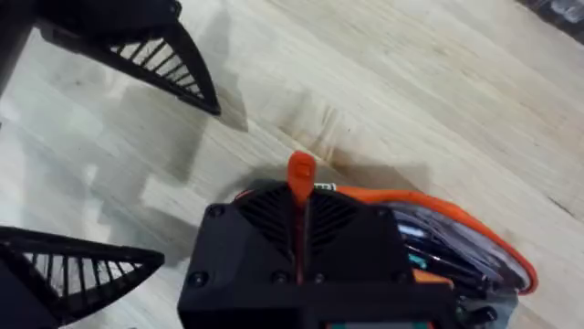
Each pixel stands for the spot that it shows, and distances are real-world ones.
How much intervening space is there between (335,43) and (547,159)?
0.220 m

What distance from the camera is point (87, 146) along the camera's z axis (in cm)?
30.6

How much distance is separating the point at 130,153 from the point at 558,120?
394mm

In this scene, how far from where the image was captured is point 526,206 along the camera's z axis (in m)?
0.300

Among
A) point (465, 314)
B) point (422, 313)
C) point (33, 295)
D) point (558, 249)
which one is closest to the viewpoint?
point (422, 313)

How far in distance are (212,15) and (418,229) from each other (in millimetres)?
265

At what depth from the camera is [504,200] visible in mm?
300

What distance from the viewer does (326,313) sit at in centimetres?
10.2

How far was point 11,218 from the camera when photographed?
301 millimetres

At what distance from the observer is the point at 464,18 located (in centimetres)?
31.4

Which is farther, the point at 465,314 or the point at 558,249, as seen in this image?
the point at 558,249

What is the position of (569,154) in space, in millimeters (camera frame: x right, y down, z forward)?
(249, -4, 303)

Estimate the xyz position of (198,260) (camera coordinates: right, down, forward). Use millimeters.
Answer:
(-41, 42, 139)

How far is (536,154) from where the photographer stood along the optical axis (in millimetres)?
303

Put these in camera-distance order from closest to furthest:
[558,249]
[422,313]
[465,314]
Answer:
[422,313] → [465,314] → [558,249]

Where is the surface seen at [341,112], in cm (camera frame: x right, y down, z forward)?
(4.2, -4.3, 30.7)

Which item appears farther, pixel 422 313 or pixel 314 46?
pixel 314 46

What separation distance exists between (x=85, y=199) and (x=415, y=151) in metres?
0.303

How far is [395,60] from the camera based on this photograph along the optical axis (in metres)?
0.311

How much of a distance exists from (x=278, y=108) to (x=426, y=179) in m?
0.149

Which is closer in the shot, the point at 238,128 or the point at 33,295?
the point at 33,295

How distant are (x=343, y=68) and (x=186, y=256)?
0.731 ft

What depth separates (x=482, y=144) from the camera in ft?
0.998
